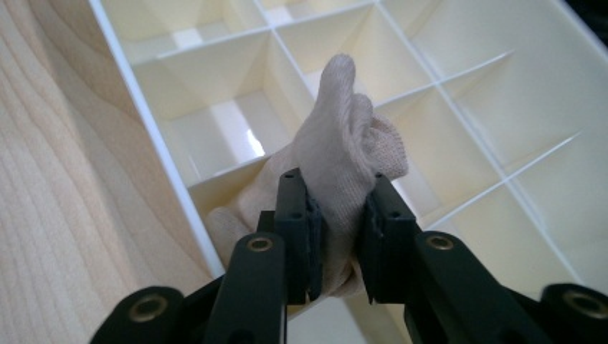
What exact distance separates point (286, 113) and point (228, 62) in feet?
0.13

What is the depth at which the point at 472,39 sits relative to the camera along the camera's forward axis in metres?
0.19

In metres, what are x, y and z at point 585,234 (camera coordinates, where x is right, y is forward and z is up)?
(0.158, 0.174, -0.035)

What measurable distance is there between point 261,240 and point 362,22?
6.03 inches

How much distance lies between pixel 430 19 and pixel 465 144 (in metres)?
0.10

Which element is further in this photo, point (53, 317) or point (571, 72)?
point (571, 72)

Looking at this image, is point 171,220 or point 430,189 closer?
point 171,220

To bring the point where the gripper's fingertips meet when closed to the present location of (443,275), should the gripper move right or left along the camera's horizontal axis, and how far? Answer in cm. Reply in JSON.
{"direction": "right", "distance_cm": 1.7}

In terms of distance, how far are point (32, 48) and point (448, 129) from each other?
229 millimetres

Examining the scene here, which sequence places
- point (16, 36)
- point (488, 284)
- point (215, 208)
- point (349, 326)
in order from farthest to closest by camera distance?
point (16, 36) > point (349, 326) > point (215, 208) > point (488, 284)

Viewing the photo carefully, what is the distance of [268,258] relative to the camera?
0.06 meters

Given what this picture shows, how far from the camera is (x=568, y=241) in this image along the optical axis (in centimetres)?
18.3

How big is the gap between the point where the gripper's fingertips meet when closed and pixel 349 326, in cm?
8.0

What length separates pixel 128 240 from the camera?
147 mm

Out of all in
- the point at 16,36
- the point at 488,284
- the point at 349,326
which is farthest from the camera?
the point at 16,36

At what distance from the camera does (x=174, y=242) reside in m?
0.15

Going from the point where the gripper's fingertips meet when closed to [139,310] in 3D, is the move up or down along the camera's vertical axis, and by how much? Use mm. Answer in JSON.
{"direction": "down", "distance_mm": 17}

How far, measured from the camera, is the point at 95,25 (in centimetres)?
18.4

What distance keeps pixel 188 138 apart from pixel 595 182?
21.7cm

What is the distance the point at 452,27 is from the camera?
0.20m

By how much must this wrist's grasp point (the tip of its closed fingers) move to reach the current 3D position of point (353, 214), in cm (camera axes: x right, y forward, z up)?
(0.5, -2.8, -0.5)

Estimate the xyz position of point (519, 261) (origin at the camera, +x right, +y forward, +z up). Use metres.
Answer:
(0.109, 0.155, -0.045)

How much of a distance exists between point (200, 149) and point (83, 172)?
5.6 cm

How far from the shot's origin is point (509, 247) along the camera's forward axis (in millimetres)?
156

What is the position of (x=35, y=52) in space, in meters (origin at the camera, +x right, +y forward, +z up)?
(-0.148, 0.170, 0.066)

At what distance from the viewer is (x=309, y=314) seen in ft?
0.49

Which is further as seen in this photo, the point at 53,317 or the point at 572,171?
the point at 572,171
